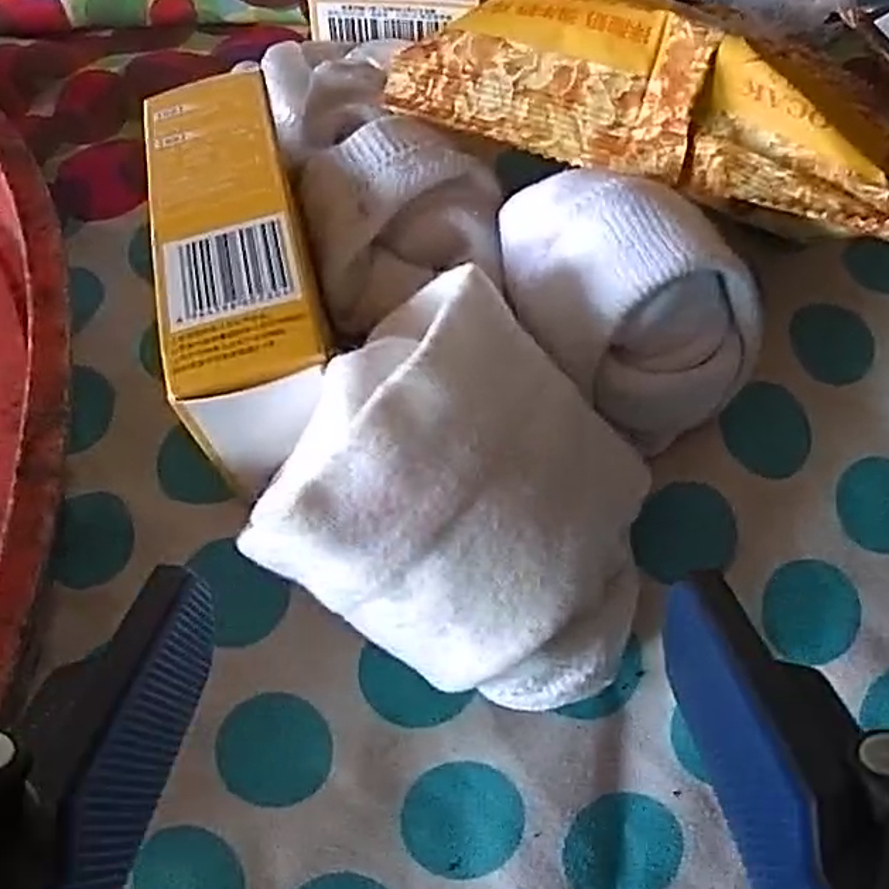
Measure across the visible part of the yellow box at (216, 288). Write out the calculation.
Physical size ≈ 3.1 cm
Edges: (158, 301), (311, 267)
Size in pixels = √((311 - 158)² + (301 - 267)²) = 157 px
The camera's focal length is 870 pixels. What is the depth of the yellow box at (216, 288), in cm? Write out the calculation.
Distance from the camera = focal length · physical size / size in pixels = 870 · 3.1 / 157 = 17.2 cm
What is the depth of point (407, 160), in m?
0.18
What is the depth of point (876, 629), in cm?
16.8
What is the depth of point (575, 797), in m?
0.15
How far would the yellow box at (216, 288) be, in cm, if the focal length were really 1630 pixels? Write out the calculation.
Distance from the camera = focal length · physical size / size in pixels = 1630 · 3.1 / 157 = 32.2 cm
